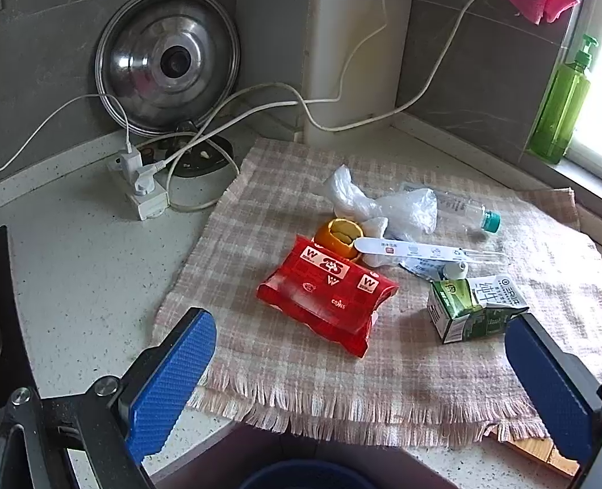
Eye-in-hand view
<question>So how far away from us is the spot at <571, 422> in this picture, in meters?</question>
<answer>I'd say 0.057m.</answer>
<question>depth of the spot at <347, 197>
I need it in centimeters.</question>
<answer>That's 44.5cm.</answer>
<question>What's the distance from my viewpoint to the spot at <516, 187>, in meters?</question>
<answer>Depth: 0.607m.</answer>
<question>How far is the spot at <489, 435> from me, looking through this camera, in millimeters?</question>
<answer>Maybe 270mm.</answer>
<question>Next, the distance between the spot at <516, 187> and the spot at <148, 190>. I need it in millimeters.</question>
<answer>roughly 674mm</answer>
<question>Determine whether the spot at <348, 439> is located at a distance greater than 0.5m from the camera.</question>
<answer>No.</answer>
